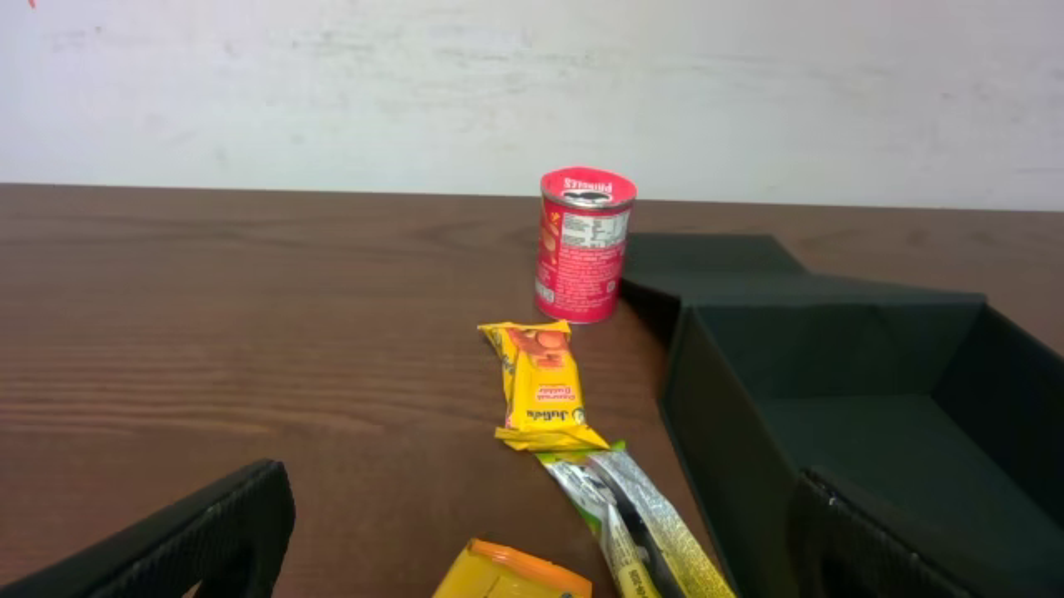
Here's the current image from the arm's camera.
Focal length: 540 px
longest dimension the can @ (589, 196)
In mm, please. 118
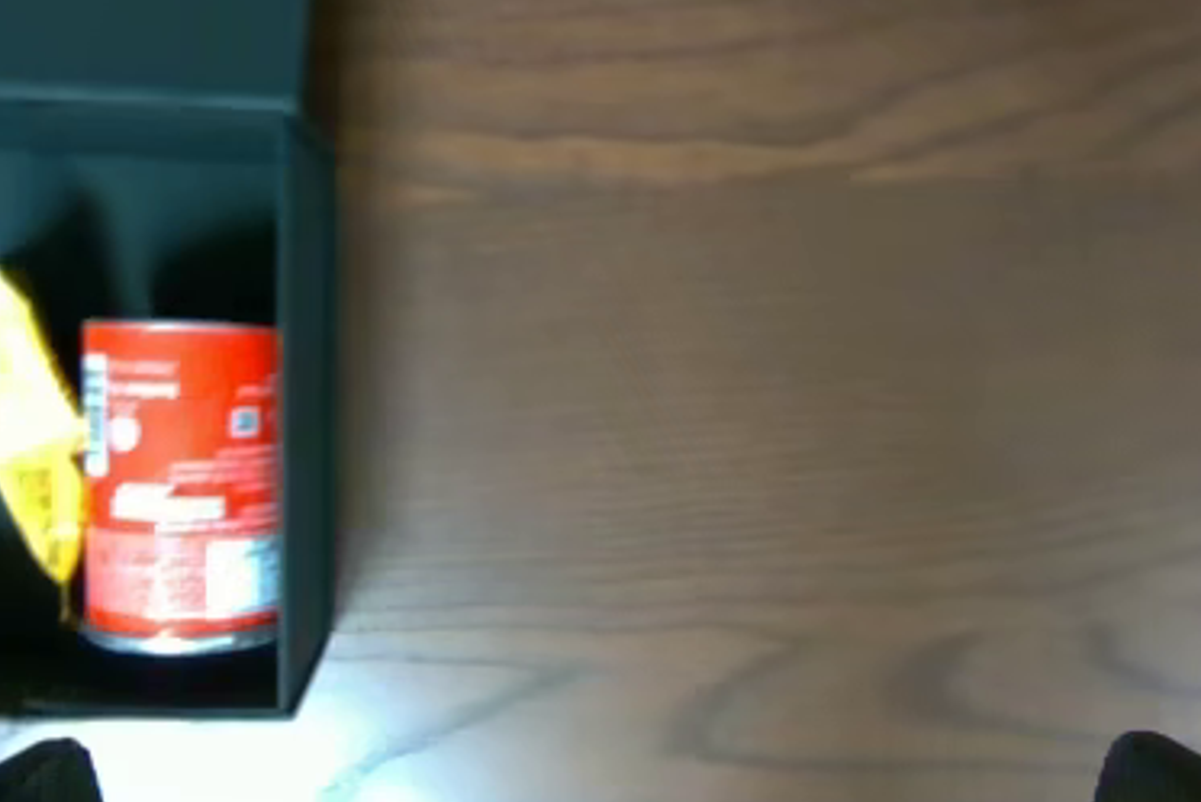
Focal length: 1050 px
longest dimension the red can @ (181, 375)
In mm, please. 100
